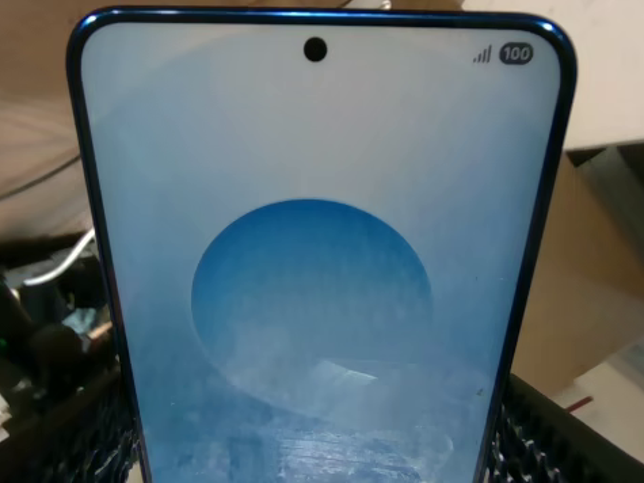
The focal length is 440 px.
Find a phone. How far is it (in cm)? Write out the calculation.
Location: (320, 145)
Edges: (99, 245), (538, 245)
Size in the image = 538 − 99 = 439 px
Actual size ≈ 7.6 cm
Depth = focal length × actual size ÷ size in the image = 440 × 7.6 ÷ 439 = 7.6 cm
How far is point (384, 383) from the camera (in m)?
0.085
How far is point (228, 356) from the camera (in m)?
0.084
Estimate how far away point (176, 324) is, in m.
0.081
